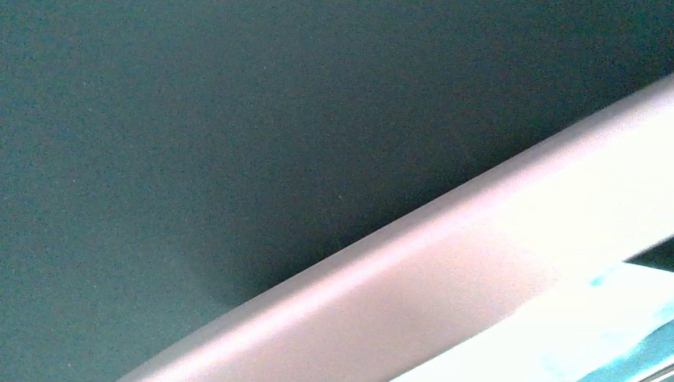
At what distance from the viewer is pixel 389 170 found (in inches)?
4.21

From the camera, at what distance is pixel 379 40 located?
0.10 m

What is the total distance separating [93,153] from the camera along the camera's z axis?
0.11m

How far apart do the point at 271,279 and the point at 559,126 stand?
0.10 m

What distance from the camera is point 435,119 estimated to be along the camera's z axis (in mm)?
104

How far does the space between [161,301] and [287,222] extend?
0.05 meters

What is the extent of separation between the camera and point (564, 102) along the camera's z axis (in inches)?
4.10

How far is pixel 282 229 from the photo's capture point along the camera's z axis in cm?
11.0

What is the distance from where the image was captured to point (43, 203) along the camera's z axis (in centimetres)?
10.9

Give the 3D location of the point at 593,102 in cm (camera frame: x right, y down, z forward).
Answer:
(7.8, -2.7, 10.5)

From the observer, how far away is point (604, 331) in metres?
0.10

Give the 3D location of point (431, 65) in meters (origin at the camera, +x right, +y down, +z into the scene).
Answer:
(0.027, -0.037, 0.102)

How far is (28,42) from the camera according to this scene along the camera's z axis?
0.333 ft

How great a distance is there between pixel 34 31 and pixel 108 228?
0.200 ft

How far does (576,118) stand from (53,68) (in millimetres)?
159

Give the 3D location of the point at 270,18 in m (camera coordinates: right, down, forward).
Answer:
(-0.020, -0.050, 0.100)

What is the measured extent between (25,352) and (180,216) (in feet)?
0.24

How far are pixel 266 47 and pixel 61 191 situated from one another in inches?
3.11
